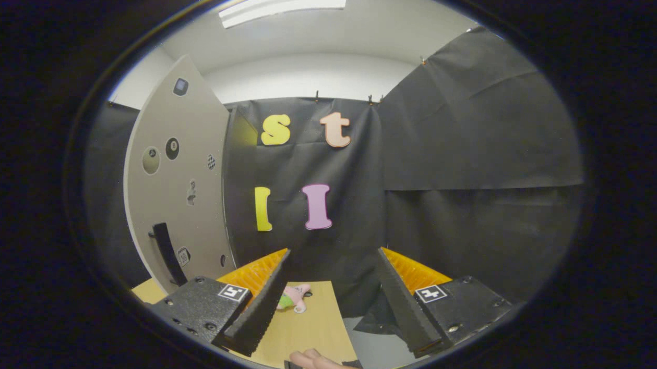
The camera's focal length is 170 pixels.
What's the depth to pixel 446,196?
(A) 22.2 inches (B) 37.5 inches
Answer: (A)
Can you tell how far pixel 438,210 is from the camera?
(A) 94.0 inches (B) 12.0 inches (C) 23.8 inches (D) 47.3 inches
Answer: (C)
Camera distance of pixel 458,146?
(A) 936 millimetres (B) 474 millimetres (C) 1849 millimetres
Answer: (B)
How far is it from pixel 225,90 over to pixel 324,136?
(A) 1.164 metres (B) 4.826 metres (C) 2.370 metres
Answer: (A)
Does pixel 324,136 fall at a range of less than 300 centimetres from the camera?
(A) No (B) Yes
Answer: (B)
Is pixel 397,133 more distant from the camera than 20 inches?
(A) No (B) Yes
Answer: (B)
